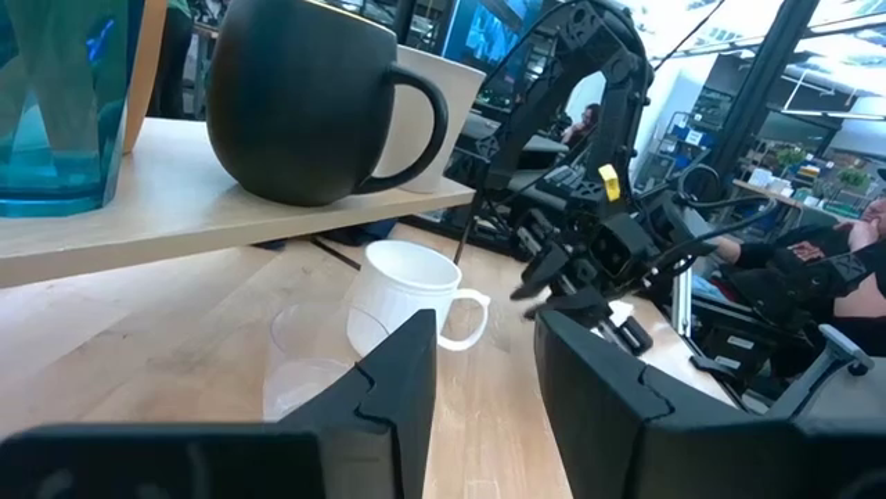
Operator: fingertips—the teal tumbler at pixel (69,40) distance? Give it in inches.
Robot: 7.0 inches.
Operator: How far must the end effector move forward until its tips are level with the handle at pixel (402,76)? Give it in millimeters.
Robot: 170 millimeters.
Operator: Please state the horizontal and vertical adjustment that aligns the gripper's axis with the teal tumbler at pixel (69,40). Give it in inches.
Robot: Left 5.6 inches; up 2.9 inches.
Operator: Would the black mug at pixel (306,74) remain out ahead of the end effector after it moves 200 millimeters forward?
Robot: No.
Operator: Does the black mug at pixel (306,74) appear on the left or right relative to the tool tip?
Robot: Left.
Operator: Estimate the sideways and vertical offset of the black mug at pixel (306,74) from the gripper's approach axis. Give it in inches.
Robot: Left 3.1 inches; up 2.5 inches.
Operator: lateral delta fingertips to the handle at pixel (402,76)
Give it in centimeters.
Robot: Left 3.5 centimeters.
